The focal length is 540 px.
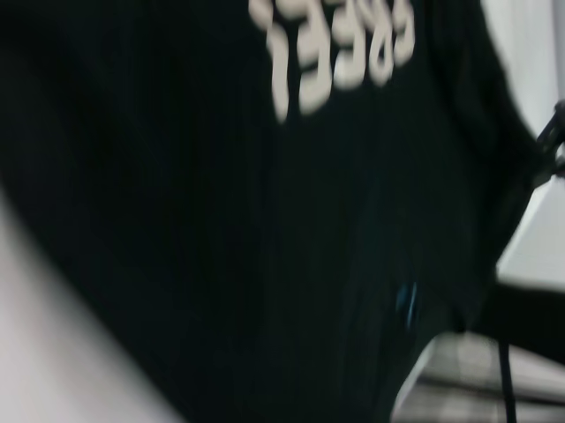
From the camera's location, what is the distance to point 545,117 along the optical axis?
2.297ft

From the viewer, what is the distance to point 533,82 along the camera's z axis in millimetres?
657
